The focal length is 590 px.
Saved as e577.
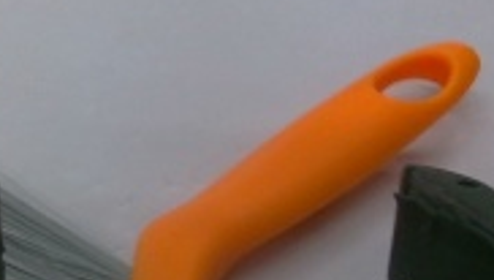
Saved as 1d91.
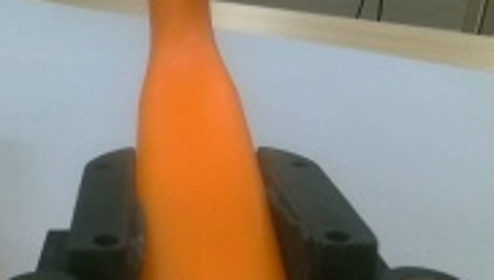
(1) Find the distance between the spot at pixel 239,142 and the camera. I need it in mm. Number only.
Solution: 111
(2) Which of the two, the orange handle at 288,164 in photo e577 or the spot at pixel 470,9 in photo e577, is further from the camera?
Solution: spot at pixel 470,9 in photo e577
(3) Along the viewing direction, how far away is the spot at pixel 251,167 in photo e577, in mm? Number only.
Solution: 153
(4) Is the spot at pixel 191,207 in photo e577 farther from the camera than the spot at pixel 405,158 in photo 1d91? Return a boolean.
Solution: false
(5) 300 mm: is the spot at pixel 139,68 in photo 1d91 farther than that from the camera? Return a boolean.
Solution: true
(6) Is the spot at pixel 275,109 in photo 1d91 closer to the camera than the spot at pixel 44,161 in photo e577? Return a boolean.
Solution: false
